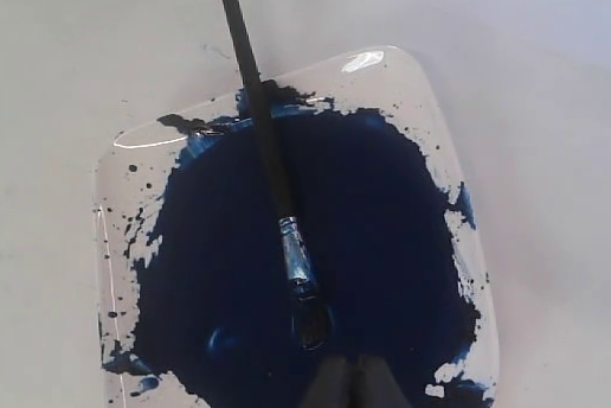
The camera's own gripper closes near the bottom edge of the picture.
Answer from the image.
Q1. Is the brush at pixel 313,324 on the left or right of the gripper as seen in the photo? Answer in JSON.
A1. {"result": "left"}

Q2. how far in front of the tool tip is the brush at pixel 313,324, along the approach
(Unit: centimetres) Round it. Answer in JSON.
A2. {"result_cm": 20}

